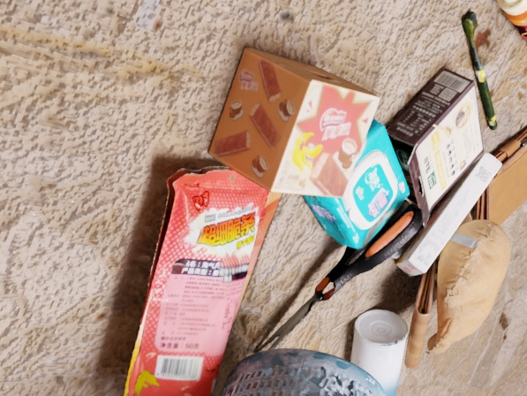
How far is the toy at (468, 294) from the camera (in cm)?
102.1
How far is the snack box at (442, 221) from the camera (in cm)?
94.9
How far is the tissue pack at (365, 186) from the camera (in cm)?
78.6
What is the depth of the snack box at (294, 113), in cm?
66.5
